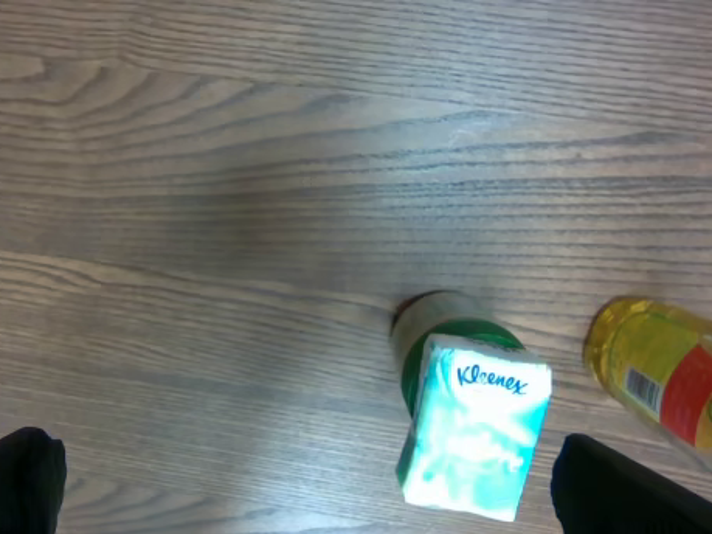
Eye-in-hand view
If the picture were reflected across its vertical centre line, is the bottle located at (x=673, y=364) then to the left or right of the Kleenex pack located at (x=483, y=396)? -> Left.
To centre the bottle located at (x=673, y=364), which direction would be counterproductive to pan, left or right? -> Left.
